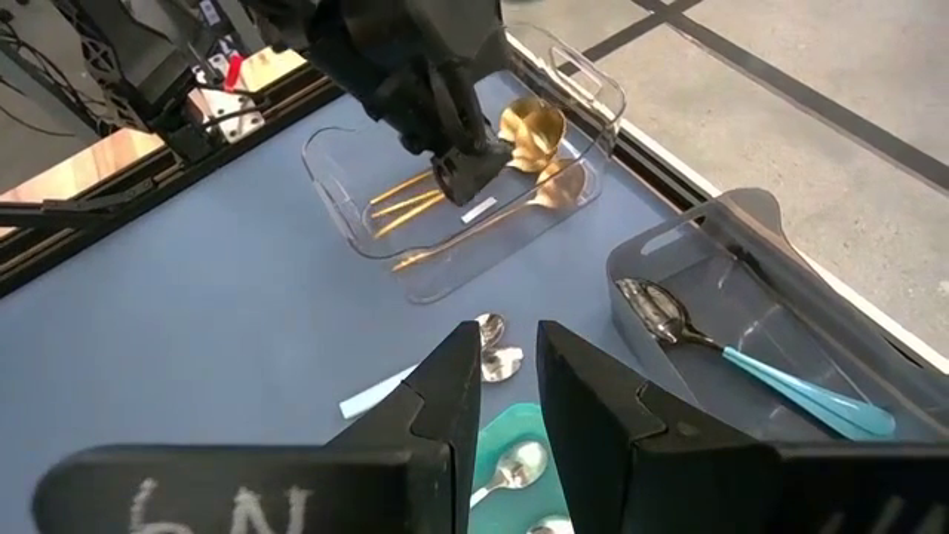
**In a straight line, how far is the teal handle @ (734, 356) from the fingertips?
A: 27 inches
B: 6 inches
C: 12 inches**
C

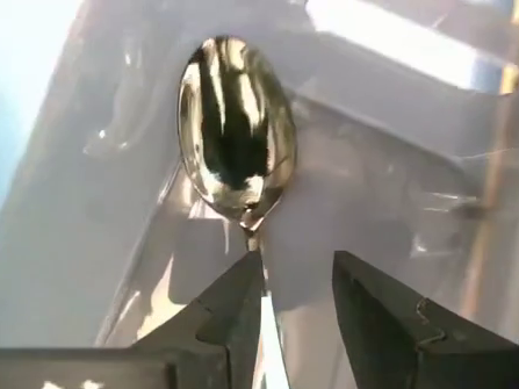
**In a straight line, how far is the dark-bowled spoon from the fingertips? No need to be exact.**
2 inches

